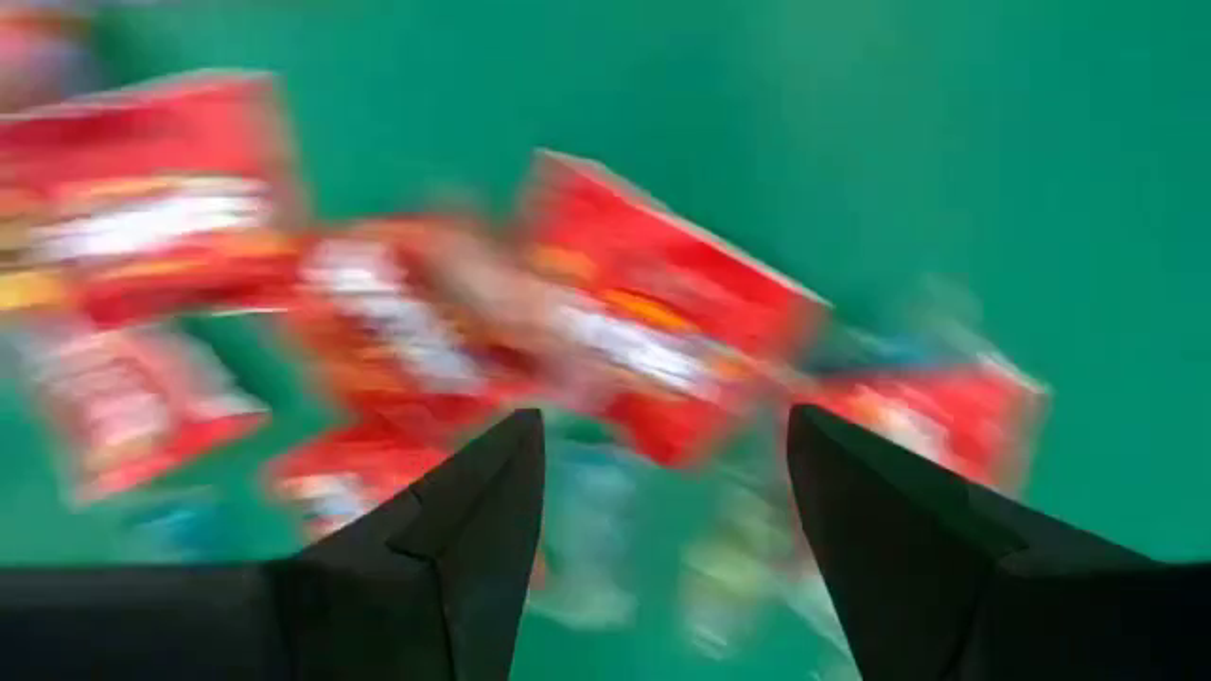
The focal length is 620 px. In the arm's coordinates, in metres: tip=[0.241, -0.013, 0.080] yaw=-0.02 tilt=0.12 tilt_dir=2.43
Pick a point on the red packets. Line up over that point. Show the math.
Red packets: at (644, 313)
Where the gripper would land: (663, 330)
Offset right in the picture ≈ -0.005 m
Offset up in the picture ≈ 0.005 m
Picture right, in the arm's axes = (cos(yaw), sin(yaw)) = (cos(-0.02), sin(-0.02)) = (1.000, -0.020)
Picture up, in the arm's axes = (-sin(yaw), cos(yaw)) = (0.020, 1.000)
Move = offset right × picture right + offset up × picture up = -0.005 × (1.000, -0.020) + 0.005 × (0.020, 1.000) = (-0.005, 0.005) m
New position = tip + move = (0.241, -0.013) + (-0.005, 0.005) = (0.236, -0.008) m
Distance to move = √((-0.005)² + 0.005²) = 0.007 m
Lined up to begin with (within 0.02 m)? 0.007 < 0.02, so yes
